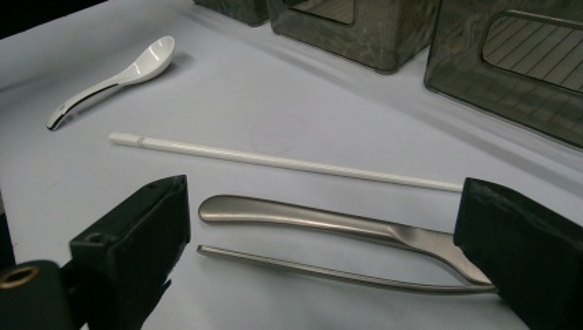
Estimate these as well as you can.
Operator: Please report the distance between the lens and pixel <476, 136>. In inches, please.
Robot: ~7.0 inches
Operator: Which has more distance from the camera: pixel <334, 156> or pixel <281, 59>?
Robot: pixel <281, 59>
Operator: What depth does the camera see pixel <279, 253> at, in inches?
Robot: ~6.0 inches
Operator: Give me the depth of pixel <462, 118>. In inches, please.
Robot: ~7.5 inches
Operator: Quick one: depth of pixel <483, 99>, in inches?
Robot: ~7.3 inches
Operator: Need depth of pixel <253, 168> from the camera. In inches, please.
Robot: ~7.6 inches
